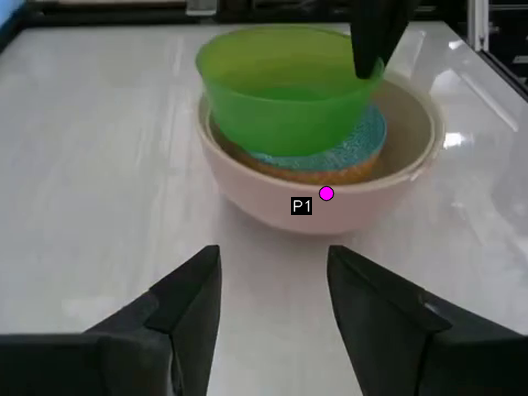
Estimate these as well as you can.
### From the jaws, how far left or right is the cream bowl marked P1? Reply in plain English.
It comes to 4.2 cm right.

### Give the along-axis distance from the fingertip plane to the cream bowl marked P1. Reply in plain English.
11.4 cm from the fingertips.

